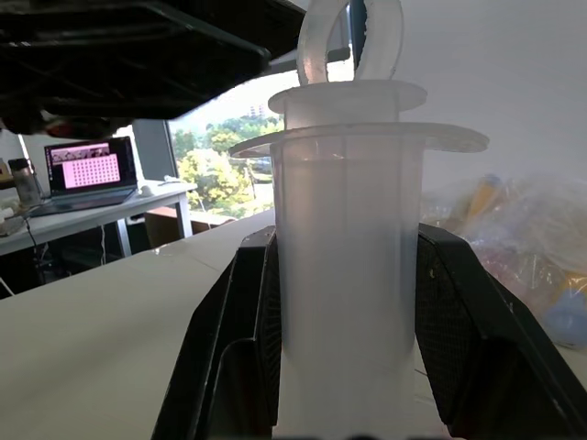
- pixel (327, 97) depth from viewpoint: 3.0 in
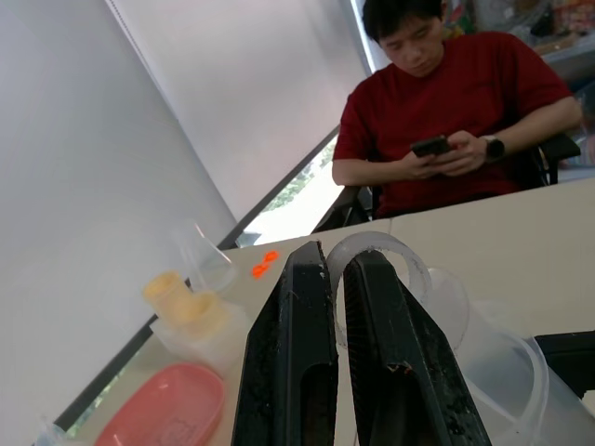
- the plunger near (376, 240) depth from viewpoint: 3.5 in
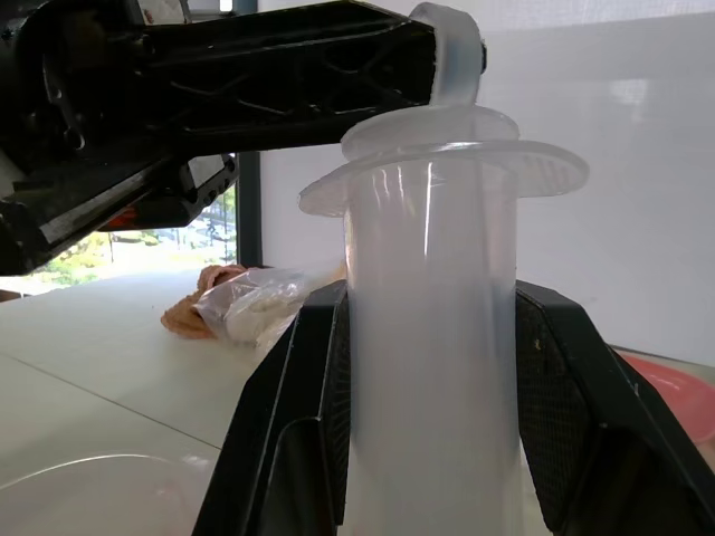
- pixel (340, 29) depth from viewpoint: 3.6 in
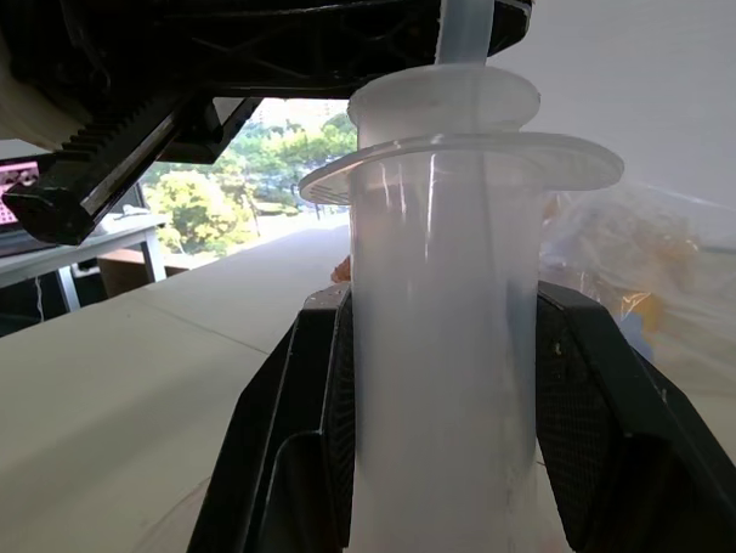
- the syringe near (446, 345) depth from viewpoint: 3.1 in
